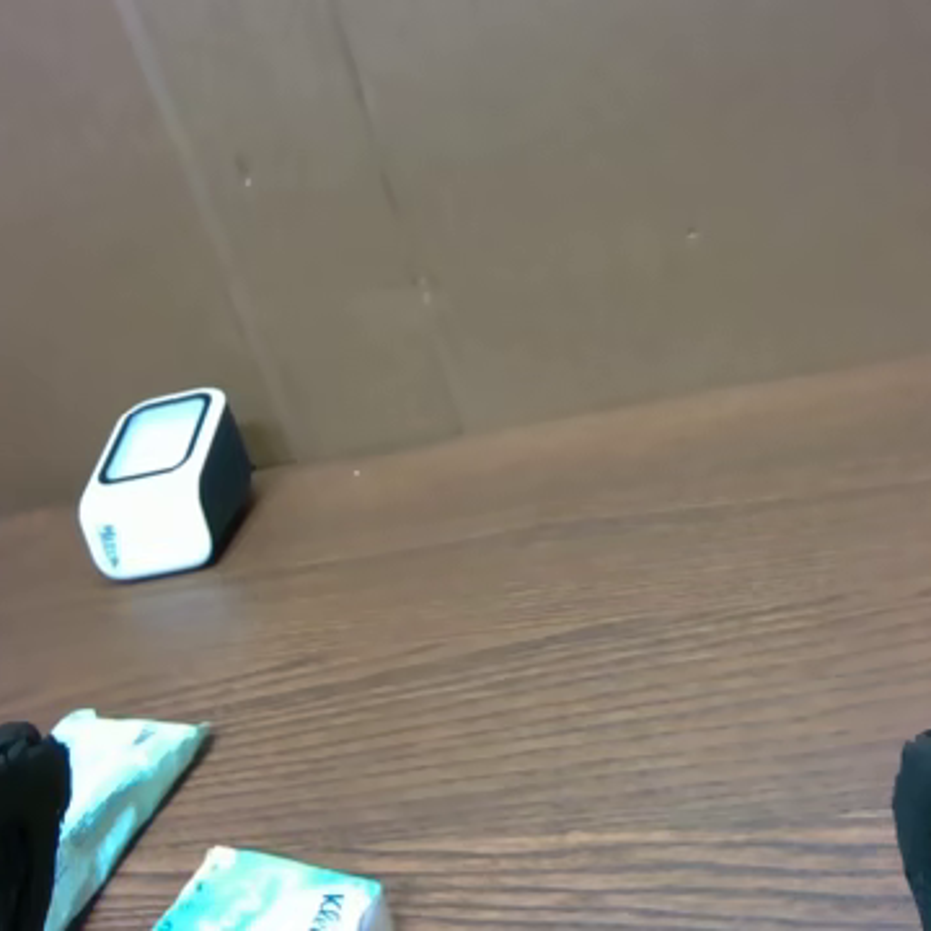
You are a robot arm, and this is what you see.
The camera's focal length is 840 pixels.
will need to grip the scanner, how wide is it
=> 12.4 centimeters
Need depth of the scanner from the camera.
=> 55.3 centimeters
